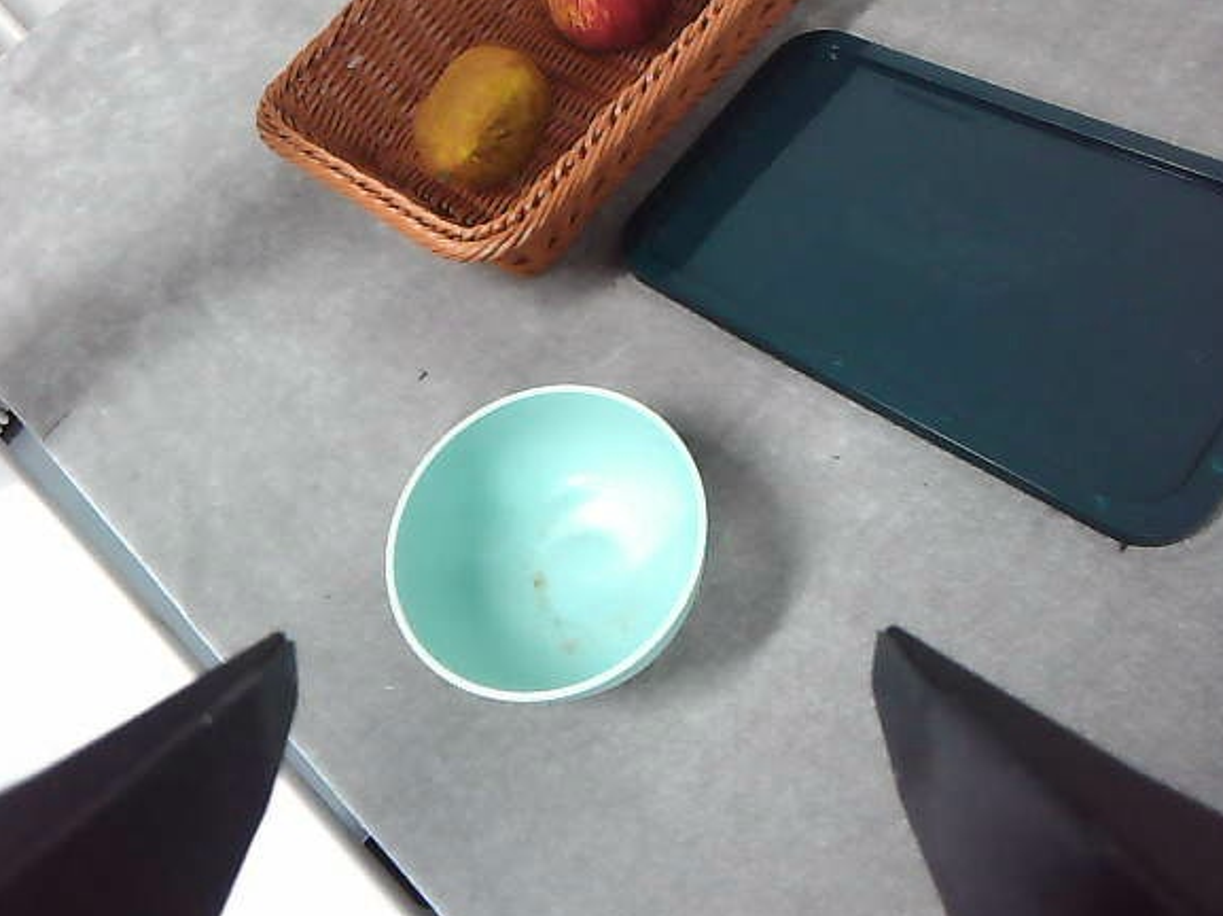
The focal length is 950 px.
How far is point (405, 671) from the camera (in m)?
0.393
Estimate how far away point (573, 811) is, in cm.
34.7
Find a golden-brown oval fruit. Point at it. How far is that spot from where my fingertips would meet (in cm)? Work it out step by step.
Where the fingertips would meet: pixel (592, 661), depth ≈ 12.3 cm
Golden-brown oval fruit: pixel (480, 121), depth ≈ 45.3 cm
Ahead = object depth - fingertip depth = 45.3 - 12.3 = 33.0 cm
Right of the fingertips ≈ -5.1 cm
Down from the fingertips ≈ -17.6 cm
Straight-line distance = √(ahead² + right² + down²) = √(33.0² + (-5.1)² + (-17.6)²) = 37.7 cm
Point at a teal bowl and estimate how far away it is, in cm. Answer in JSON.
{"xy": [547, 531], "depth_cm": 40.0}
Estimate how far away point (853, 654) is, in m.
0.345
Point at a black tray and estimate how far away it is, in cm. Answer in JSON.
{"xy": [1007, 270], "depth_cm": 39.2}
